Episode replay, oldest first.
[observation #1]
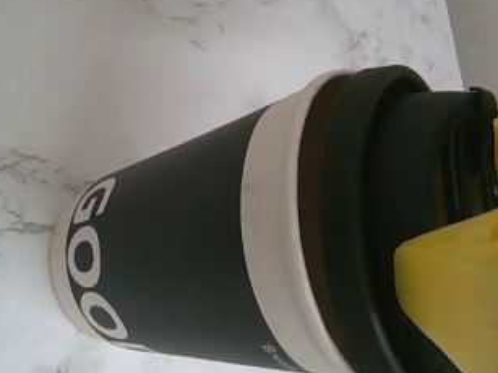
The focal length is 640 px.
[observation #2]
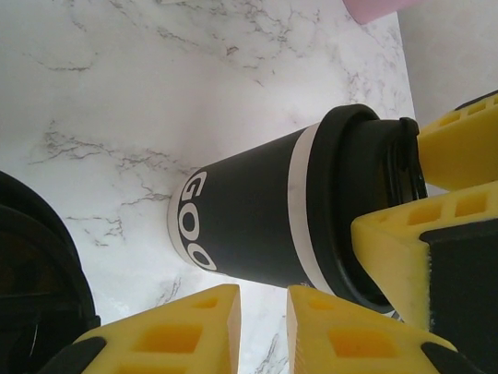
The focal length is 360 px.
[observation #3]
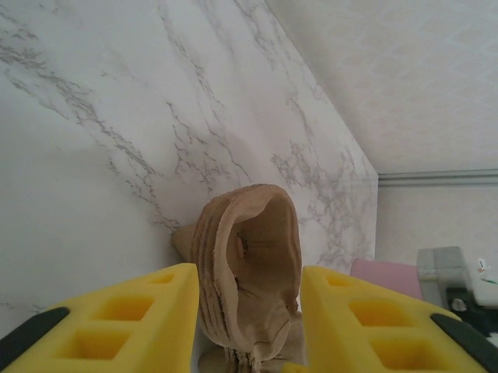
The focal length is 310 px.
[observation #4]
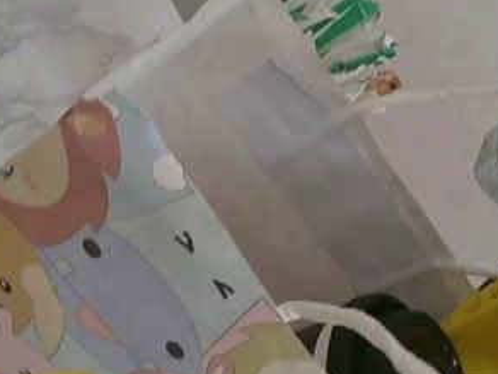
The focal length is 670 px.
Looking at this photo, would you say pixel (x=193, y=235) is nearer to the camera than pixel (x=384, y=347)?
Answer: yes
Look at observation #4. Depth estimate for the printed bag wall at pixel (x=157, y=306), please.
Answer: About 179 mm from the camera.
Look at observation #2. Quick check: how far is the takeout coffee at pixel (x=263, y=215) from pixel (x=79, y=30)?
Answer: My estimate is 130 mm.
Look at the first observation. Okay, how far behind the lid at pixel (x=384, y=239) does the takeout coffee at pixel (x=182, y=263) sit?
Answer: Depth difference is 25 mm.
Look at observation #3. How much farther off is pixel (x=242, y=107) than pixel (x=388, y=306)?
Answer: 236 mm behind.
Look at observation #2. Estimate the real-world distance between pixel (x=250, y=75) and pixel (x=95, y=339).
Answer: ~241 mm
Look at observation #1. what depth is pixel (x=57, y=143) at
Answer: The depth is 227 mm.
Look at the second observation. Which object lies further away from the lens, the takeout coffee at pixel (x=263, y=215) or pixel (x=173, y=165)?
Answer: Pixel (x=173, y=165), I'd say.
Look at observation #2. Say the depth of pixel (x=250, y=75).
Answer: It's about 276 mm away.
